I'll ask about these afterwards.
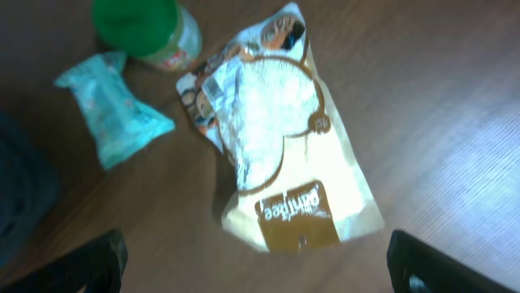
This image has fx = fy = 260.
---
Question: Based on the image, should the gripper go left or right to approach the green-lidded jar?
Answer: left

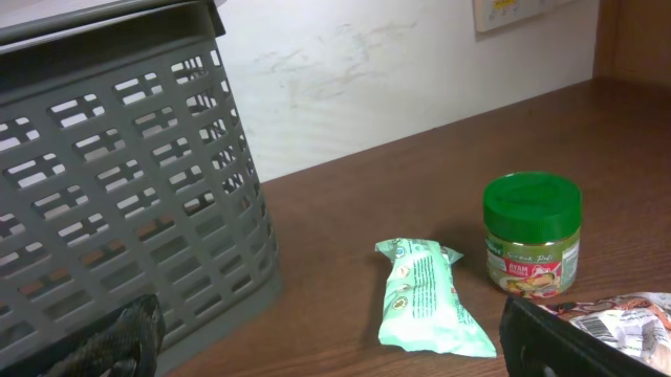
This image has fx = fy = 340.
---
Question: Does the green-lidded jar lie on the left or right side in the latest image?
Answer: right

